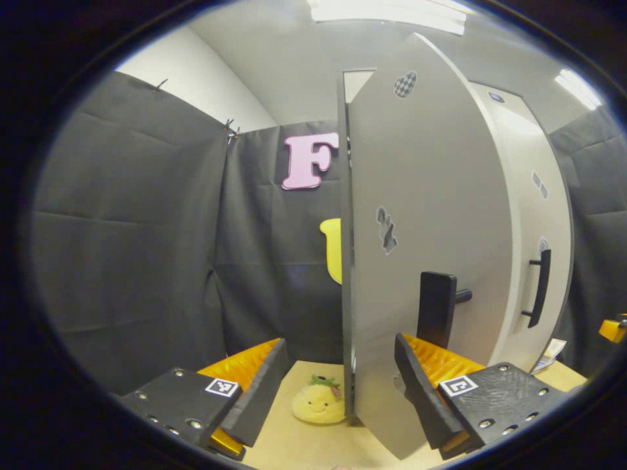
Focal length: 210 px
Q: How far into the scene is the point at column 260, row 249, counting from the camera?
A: 104.4 cm.
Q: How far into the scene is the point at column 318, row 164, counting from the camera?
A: 105.0 cm.
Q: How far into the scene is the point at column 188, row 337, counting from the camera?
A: 75.7 cm.
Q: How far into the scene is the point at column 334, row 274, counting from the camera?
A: 95.6 cm.
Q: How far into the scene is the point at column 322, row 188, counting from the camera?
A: 103.0 cm.
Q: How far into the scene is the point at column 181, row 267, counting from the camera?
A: 84.6 cm.
